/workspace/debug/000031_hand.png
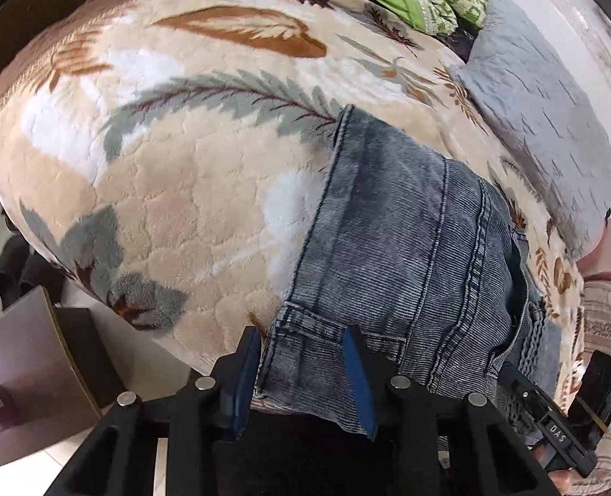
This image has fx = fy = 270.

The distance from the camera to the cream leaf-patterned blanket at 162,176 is 12.2 cm.
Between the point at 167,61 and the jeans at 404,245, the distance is 19.8 cm.
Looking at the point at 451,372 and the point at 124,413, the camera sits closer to the point at 124,413.
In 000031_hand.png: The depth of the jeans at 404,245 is 12.5 cm.
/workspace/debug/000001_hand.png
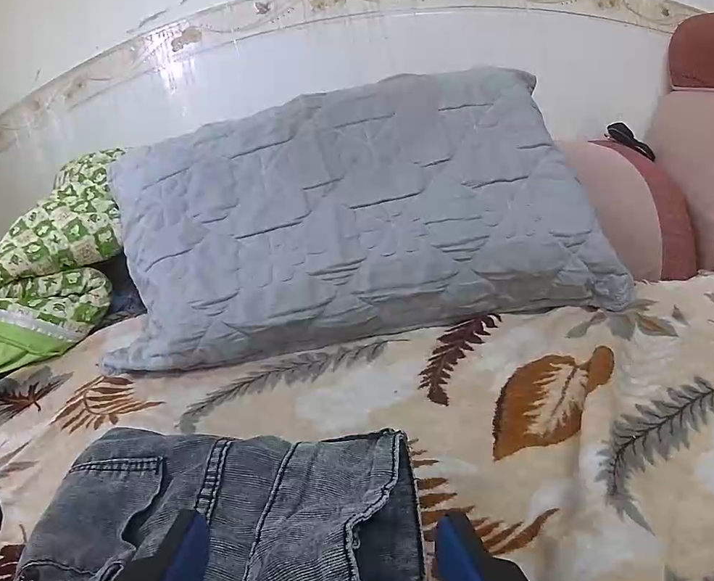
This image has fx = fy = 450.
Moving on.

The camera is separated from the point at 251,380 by 44.7 cm.
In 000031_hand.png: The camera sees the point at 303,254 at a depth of 12.1 cm.
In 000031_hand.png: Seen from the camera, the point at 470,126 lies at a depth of 32.7 cm.
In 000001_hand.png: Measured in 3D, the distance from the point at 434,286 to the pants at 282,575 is 36.4 cm.
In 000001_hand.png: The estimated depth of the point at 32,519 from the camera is 26.0 cm.
